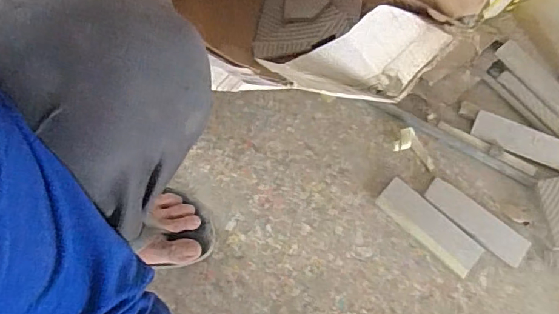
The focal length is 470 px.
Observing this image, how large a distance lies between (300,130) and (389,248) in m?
0.207

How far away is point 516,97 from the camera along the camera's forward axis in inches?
28.37

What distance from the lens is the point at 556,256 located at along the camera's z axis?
651 mm

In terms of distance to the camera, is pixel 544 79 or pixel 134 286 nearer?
pixel 134 286

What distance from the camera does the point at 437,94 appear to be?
2.326 ft

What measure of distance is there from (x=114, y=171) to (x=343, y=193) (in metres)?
0.450

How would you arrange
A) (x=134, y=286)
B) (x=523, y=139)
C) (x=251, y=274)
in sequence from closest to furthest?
(x=134, y=286)
(x=251, y=274)
(x=523, y=139)

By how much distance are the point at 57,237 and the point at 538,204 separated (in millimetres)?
631

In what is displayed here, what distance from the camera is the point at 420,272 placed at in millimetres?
632

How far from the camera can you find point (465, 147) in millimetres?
694

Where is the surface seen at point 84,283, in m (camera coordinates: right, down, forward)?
(-0.104, 0.067, 0.256)

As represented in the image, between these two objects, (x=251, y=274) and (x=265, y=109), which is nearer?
(x=251, y=274)

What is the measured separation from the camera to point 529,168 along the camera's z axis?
2.234 ft

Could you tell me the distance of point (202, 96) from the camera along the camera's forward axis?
0.278 m

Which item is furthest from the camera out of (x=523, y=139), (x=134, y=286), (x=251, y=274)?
(x=523, y=139)

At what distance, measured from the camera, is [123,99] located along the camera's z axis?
0.230m

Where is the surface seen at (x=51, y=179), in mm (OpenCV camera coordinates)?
(-111, 10, 232)

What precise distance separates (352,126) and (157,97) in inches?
19.32

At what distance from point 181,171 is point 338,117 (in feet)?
0.792

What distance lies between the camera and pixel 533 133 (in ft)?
2.282

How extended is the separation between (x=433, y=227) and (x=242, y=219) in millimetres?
260

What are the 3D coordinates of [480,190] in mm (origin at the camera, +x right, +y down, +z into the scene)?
(287, 47, 680)
